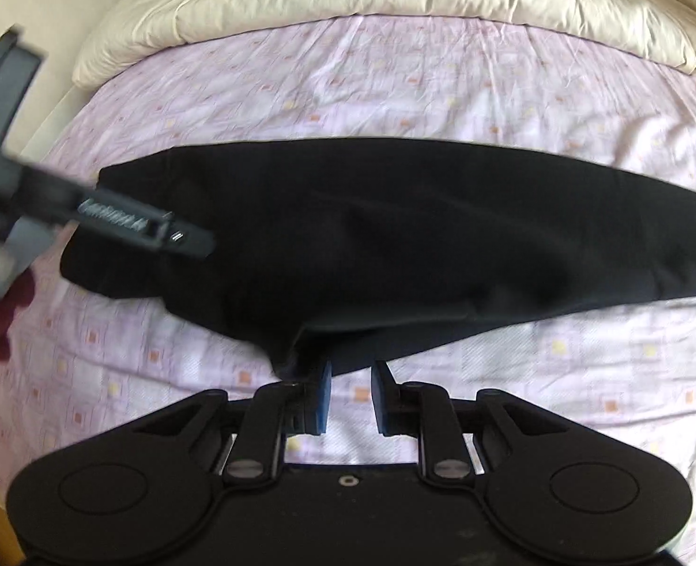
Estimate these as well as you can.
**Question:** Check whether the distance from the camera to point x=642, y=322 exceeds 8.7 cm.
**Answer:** Yep

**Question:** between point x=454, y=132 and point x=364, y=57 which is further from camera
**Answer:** Point x=364, y=57

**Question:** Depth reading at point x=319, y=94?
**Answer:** 35.2 cm

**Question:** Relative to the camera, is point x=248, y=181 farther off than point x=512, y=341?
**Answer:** Yep

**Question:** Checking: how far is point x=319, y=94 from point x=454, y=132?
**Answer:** 15.7 cm

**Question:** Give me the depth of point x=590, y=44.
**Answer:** 37.5 cm

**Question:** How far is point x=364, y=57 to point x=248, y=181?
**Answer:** 24.5 cm

